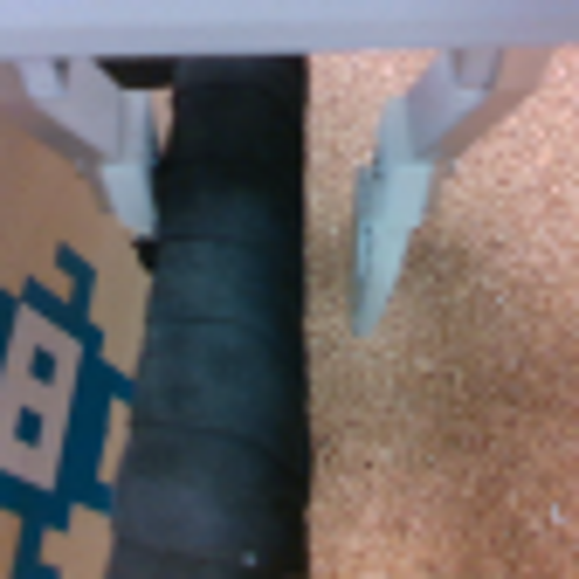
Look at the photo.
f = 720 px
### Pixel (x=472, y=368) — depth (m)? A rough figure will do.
0.26

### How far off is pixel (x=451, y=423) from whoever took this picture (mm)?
253

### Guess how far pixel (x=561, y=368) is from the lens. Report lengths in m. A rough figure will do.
0.25

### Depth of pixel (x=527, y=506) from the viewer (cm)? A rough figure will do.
23

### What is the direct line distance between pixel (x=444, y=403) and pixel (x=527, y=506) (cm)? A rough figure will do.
4

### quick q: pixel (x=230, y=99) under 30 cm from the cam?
yep

